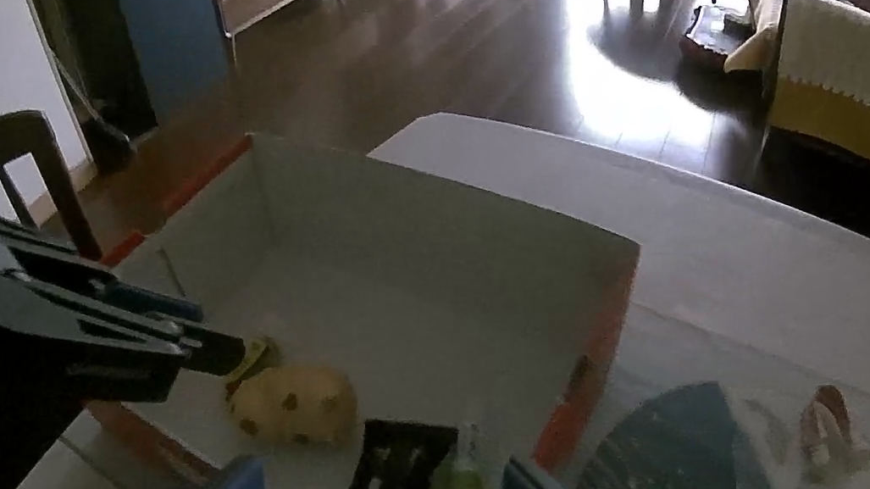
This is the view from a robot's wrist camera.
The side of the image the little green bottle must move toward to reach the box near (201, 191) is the left.
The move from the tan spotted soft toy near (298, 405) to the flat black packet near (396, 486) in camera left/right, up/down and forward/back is 5.3 cm right, 4.0 cm down and 2.1 cm back.
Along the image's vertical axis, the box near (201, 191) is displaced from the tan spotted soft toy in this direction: up.
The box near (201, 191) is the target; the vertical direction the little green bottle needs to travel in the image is up.
